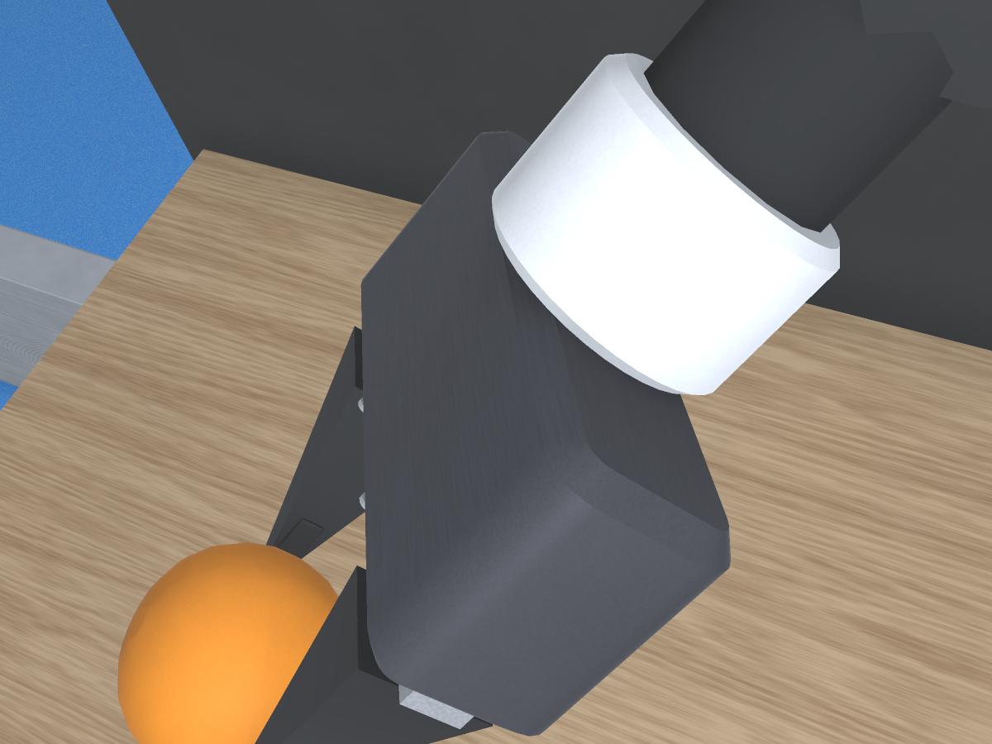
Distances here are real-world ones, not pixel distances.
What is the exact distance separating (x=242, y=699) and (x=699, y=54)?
173mm

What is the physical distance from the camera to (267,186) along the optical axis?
1.920 feet

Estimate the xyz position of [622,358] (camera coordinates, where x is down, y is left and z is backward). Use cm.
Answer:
(-0.3, -2.3, -22.4)

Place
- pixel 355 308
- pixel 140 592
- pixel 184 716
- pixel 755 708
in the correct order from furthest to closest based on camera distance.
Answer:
pixel 355 308 → pixel 140 592 → pixel 755 708 → pixel 184 716

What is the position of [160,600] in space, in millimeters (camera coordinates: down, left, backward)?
(55, 81, -290)

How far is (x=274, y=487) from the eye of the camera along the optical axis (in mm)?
486

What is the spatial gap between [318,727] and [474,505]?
72mm

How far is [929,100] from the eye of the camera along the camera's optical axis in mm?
211

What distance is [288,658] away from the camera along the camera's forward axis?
0.281 m

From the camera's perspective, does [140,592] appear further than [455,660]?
Yes

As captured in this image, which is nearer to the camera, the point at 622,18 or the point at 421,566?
the point at 421,566

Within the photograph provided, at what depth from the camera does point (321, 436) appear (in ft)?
1.027

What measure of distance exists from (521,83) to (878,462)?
0.641 feet

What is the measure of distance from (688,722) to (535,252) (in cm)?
23.4

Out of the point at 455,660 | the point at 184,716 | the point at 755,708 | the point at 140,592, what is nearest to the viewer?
the point at 455,660

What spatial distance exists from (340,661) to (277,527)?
0.097 meters

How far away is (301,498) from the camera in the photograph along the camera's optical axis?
0.317 meters

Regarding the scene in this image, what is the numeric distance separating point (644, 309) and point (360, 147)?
349 millimetres

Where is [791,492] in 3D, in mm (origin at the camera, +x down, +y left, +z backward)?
(44, -109, -444)

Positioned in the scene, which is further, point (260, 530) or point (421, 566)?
point (260, 530)

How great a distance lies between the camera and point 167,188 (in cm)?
194.1

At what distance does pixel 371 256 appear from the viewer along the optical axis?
0.547 meters

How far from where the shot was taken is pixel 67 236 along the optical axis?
1.921 metres
